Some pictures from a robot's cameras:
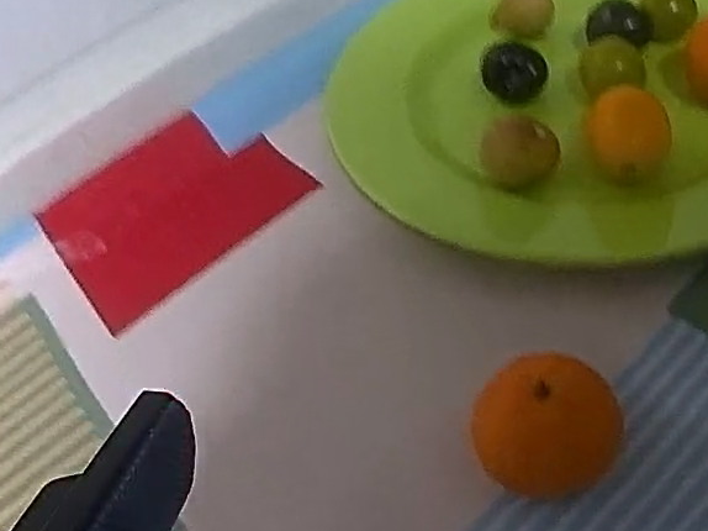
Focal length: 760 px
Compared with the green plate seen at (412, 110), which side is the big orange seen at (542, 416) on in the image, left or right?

right

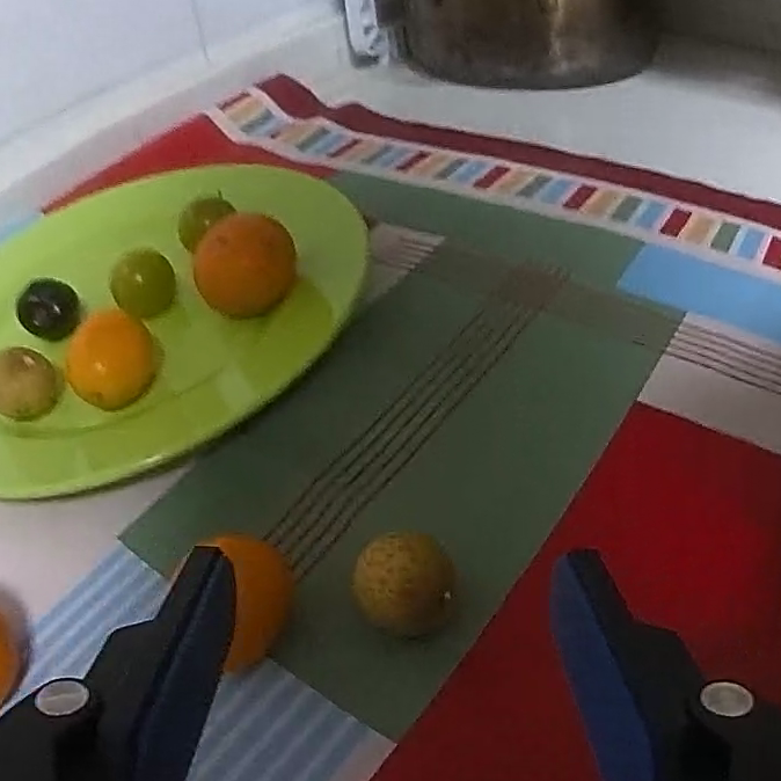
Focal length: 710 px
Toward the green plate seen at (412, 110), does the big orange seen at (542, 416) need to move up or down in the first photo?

up

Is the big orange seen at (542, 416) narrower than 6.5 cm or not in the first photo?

Yes.

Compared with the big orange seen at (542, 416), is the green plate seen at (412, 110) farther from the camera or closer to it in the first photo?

farther

